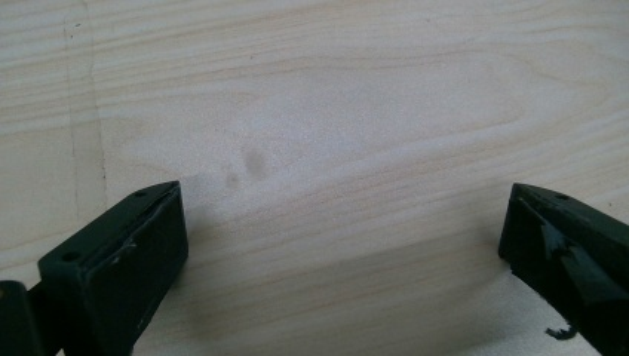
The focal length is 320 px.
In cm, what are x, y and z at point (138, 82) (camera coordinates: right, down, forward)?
(-6.2, -3.4, 11.2)

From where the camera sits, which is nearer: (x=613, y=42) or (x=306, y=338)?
(x=306, y=338)

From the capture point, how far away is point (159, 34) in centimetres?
11.7

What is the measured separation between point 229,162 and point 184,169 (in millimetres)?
15

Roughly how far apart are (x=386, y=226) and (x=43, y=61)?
0.436 ft

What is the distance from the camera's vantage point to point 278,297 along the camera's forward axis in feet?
0.310

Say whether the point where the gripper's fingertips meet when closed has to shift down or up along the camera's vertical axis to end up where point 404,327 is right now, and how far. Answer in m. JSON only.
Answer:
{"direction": "down", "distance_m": 0.035}

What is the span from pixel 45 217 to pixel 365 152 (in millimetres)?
104

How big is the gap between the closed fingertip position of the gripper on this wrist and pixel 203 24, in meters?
0.082

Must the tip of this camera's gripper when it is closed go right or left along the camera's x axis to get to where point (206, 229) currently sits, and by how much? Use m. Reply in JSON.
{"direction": "left", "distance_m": 0.043}

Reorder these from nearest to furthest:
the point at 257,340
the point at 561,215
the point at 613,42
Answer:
the point at 561,215
the point at 257,340
the point at 613,42

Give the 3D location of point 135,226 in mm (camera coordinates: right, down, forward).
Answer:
(-38, 10, 68)

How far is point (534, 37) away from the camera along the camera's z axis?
11.6cm

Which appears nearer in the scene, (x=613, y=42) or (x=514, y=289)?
(x=514, y=289)

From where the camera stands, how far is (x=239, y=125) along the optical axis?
0.354 ft

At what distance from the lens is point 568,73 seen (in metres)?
0.112

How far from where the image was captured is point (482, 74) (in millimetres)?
112

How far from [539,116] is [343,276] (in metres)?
0.085

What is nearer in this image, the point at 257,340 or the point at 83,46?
the point at 257,340

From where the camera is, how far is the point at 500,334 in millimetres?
92

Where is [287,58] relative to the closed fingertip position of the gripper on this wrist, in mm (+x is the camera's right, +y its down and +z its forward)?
(-19, -50, 1)

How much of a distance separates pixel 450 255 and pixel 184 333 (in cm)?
8.1

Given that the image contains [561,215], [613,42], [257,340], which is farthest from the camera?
[613,42]

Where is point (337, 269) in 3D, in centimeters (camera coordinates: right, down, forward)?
(0.7, 2.7, 9.6)

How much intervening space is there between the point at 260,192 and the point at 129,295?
0.047 metres

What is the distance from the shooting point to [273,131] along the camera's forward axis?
0.352 ft

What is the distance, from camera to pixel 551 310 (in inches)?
3.63
